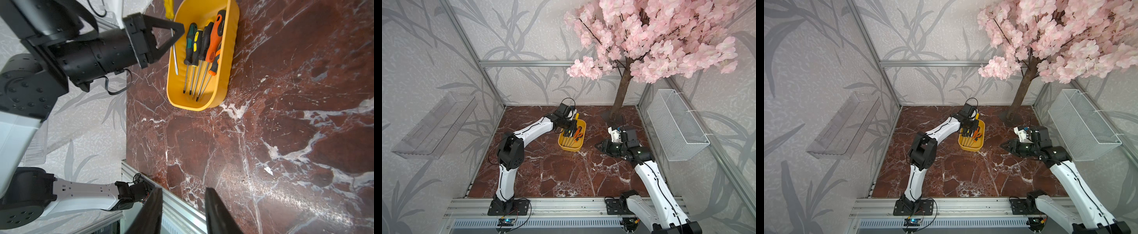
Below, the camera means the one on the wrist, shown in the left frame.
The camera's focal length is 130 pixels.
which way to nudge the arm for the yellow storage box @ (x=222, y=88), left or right Right.
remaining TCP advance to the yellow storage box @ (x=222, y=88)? Roughly 211 millimeters.
